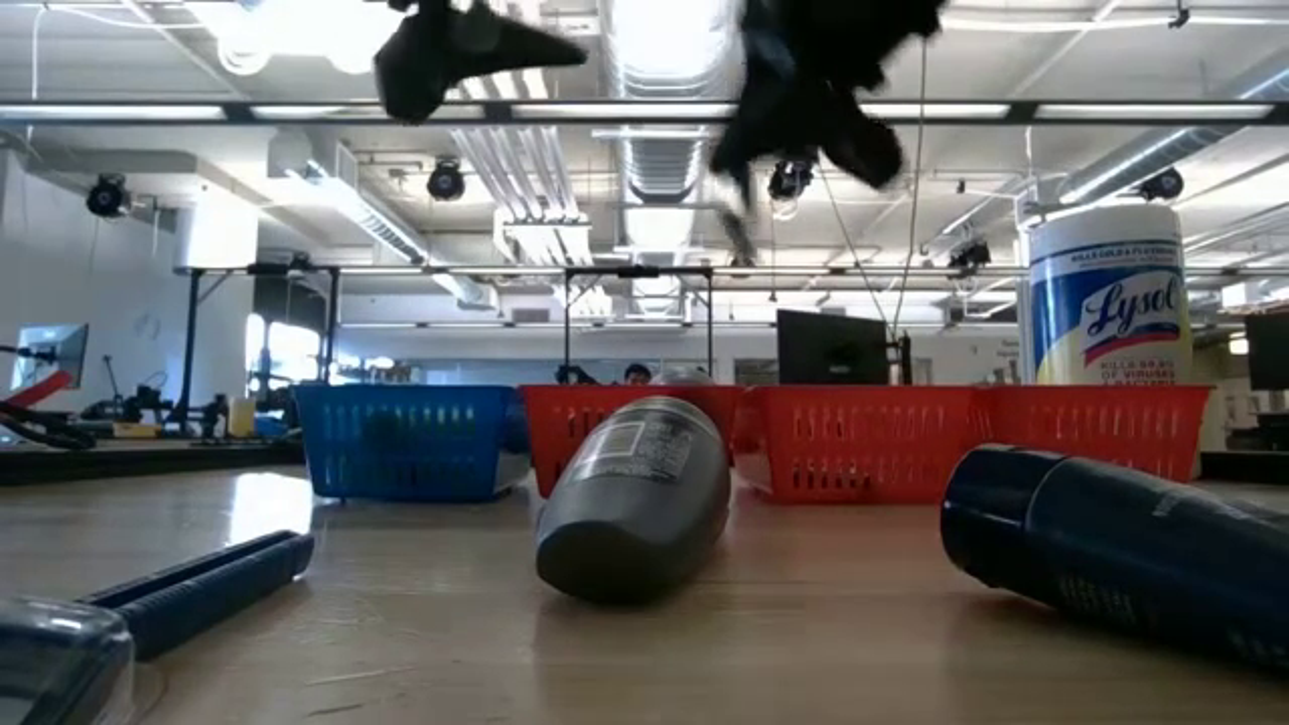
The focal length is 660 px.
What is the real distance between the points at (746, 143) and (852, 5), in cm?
8.9
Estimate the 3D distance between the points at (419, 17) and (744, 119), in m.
0.18
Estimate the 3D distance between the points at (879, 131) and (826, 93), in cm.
4.4
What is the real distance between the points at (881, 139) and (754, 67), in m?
0.09
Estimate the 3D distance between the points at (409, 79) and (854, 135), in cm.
27.2
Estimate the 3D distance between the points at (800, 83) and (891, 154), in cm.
8.8
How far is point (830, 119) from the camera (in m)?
0.38
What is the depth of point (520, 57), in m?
0.37
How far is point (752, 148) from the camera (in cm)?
39.2
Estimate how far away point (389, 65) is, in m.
0.37
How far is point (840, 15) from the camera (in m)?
0.35
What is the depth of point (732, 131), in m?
0.38
